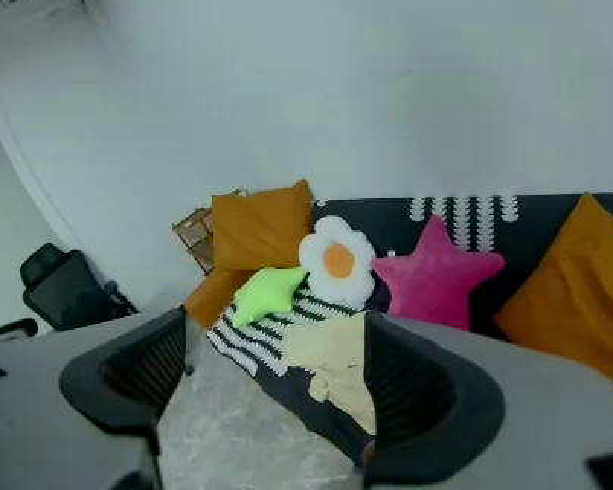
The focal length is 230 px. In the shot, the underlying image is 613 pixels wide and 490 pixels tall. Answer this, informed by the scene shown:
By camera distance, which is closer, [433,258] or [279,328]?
[433,258]

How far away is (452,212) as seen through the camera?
72.1 centimetres

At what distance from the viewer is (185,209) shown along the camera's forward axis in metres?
1.691

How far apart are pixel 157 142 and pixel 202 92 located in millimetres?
772

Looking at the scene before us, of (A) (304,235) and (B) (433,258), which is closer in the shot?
(B) (433,258)

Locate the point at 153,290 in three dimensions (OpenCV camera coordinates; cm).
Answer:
(-119.7, 41.2, 161.6)

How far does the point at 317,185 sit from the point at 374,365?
3.326 feet

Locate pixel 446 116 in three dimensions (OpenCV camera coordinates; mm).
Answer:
(429, -356, 578)

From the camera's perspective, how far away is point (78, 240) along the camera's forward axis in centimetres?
114.1

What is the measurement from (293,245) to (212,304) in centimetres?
57.1

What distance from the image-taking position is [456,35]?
39.2cm

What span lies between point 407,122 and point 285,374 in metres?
0.945

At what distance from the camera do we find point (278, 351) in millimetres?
892

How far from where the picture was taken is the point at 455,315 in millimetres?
683

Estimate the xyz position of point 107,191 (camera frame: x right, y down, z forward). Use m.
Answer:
(-1.384, -0.320, 1.225)

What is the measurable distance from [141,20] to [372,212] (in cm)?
156.9

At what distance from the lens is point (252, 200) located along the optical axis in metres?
1.101

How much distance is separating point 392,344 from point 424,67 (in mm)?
725

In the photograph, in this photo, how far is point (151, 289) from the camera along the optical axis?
1604 millimetres

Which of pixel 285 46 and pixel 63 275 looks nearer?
pixel 285 46

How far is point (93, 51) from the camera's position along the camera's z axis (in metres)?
0.834
